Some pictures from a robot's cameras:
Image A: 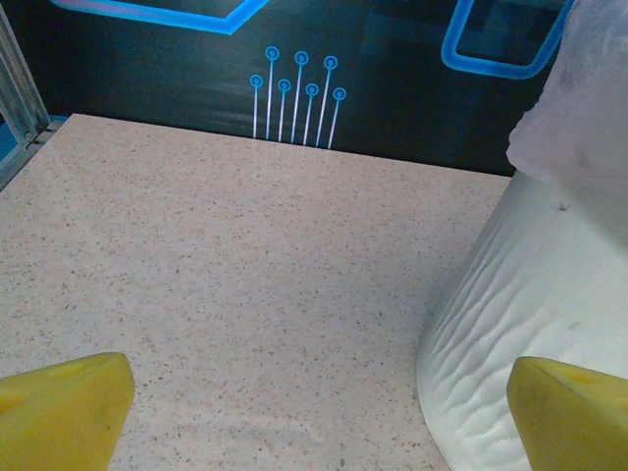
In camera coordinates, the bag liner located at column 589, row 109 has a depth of 14 centimetres.
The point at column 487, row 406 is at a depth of 24 centimetres.
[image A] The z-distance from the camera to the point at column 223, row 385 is 32 centimetres.
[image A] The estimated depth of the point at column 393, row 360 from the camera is 36 centimetres.
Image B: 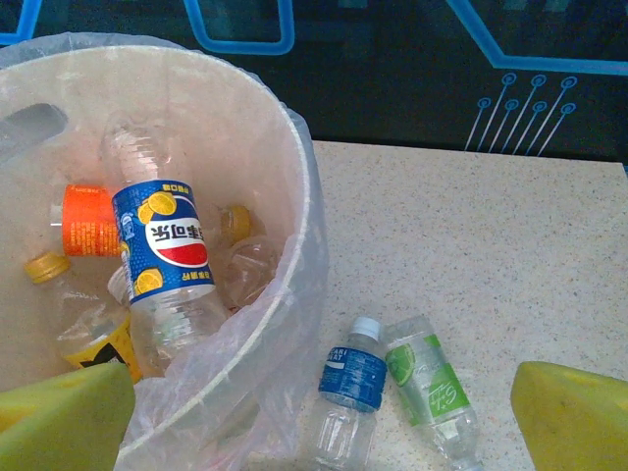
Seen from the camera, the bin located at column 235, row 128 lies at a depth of 28 centimetres.
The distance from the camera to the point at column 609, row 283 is 47 centimetres.
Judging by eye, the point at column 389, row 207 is 54 centimetres from the camera.
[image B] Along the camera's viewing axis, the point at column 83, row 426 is 8 centimetres out.
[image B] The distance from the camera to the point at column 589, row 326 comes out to 45 centimetres.
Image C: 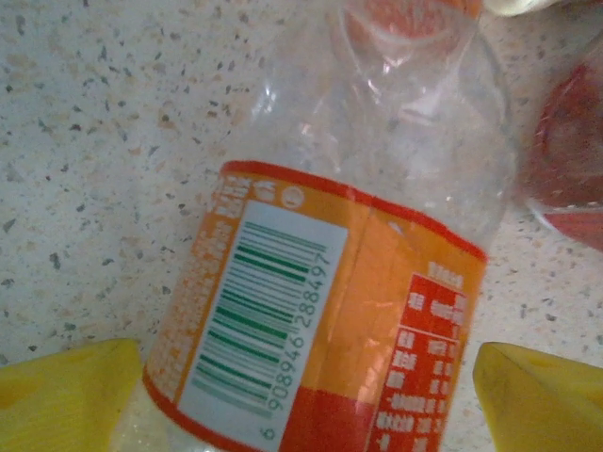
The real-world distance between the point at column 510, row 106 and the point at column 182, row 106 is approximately 11 centimetres.
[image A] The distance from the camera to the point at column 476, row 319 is 24 centimetres.
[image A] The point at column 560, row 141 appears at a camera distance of 16 centimetres.
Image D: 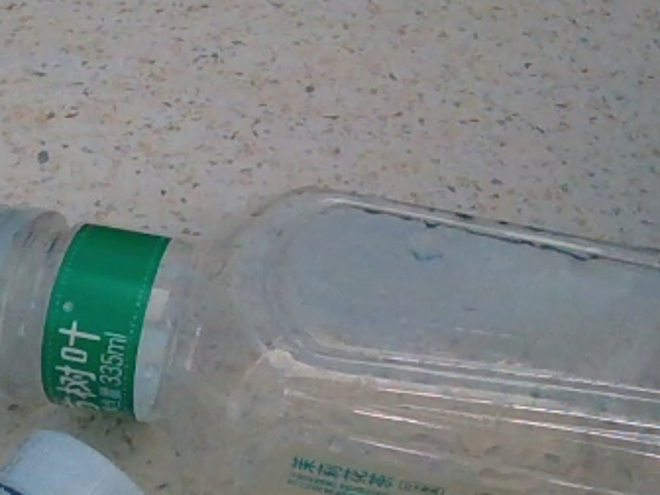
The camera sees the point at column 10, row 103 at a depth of 24 centimetres.
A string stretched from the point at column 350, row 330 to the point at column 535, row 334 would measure 3 centimetres.
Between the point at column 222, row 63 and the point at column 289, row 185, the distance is 6 centimetres.
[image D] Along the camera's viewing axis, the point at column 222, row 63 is 27 centimetres out.
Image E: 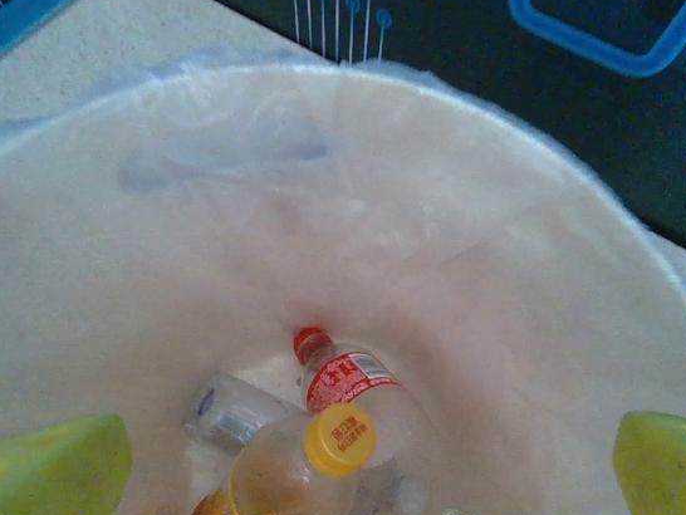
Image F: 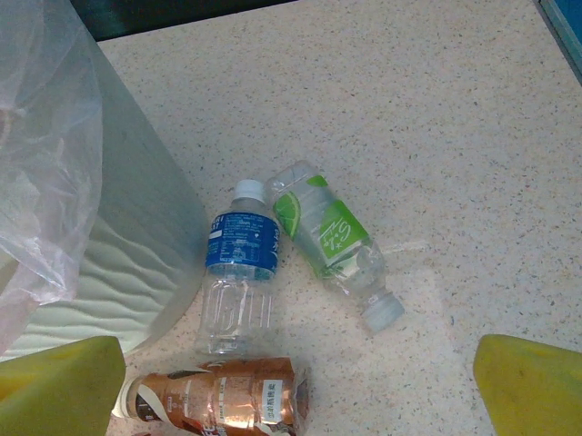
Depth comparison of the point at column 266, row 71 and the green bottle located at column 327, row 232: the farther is the point at column 266, row 71.
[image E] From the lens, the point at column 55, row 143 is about 16 centimetres away.
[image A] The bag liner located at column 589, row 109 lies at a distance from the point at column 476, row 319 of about 14 centimetres.
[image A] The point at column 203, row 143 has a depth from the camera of 53 centimetres.
